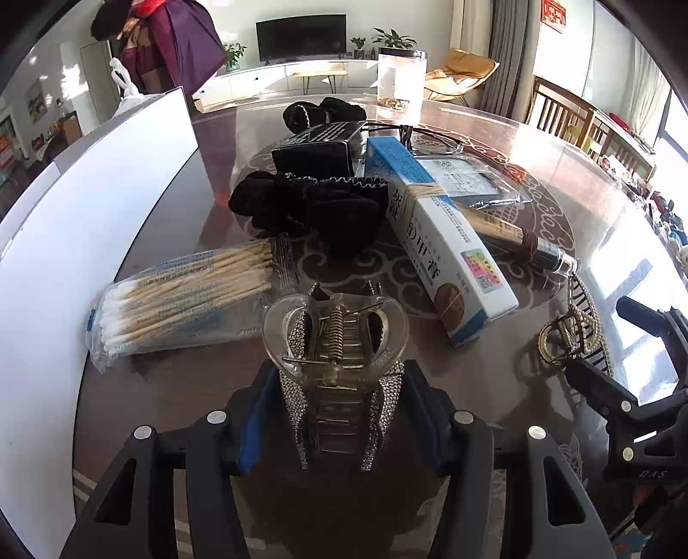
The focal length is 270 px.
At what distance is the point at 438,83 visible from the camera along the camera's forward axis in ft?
4.221

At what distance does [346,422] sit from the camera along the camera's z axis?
90 millimetres

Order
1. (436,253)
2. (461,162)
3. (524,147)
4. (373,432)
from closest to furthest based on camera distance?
(373,432) → (436,253) → (461,162) → (524,147)

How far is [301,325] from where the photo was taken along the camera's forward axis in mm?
98

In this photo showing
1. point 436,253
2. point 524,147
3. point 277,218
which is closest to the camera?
point 436,253

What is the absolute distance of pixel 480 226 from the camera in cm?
15.7

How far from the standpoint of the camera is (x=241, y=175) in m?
0.228

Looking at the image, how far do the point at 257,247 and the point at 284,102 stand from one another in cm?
43.0

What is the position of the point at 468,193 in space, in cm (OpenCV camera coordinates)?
(11.5, -8.9, 19.9)

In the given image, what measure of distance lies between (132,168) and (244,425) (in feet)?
0.878

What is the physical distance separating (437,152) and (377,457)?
29.9cm

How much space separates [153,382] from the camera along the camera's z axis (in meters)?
0.114

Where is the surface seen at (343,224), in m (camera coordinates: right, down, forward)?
(0.003, -0.037, 0.138)

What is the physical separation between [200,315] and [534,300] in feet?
0.687

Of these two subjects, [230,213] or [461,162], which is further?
[461,162]

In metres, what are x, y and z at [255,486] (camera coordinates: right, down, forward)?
(-0.037, 0.087, 0.090)

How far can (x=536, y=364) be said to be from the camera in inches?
4.66

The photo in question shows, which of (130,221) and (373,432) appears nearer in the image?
(373,432)

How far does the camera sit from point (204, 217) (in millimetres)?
191

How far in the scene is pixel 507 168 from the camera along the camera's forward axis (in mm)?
259

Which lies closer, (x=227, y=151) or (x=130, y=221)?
(x=130, y=221)

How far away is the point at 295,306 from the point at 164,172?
0.273 meters

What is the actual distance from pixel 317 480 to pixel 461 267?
11.4cm
